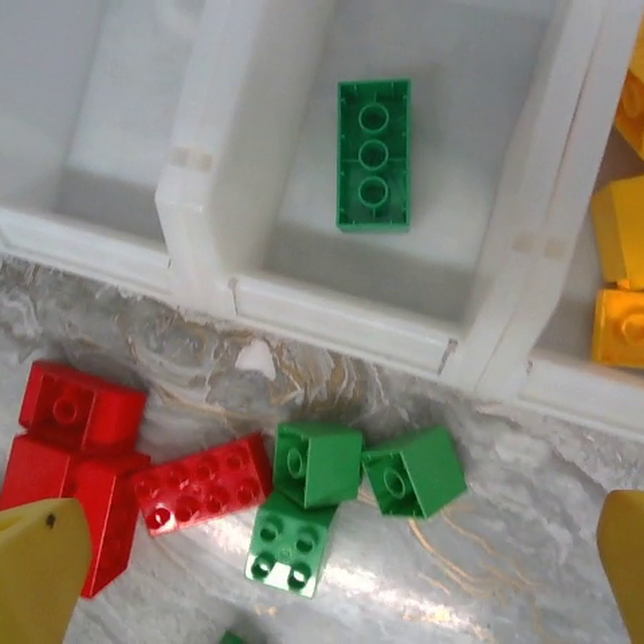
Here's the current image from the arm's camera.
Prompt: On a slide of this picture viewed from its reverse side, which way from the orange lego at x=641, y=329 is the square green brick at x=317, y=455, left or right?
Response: Right.

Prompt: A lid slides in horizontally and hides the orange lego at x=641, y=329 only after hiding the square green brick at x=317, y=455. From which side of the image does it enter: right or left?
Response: Left.

